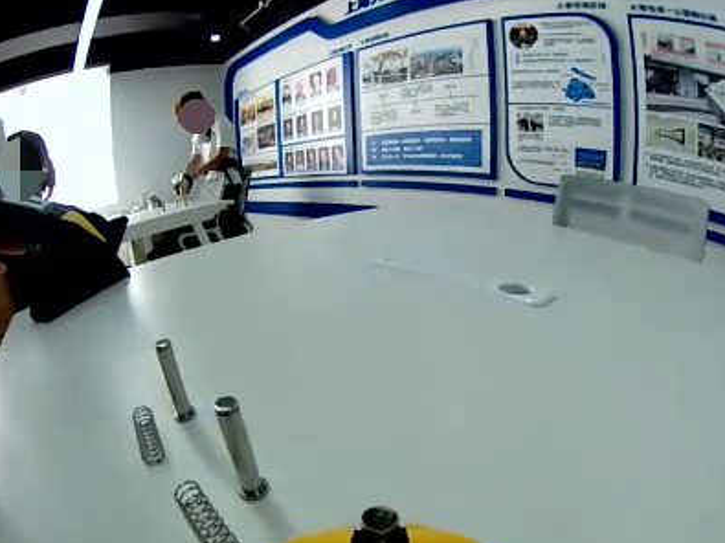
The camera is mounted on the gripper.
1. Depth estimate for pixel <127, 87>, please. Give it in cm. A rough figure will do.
358 centimetres
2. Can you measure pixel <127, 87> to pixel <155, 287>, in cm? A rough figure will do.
449 centimetres
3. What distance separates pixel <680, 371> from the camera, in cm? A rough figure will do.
25 centimetres
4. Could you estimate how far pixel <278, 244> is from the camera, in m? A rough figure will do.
0.77 metres
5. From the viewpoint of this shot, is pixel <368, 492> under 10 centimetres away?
Nope
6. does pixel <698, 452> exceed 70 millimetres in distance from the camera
Yep
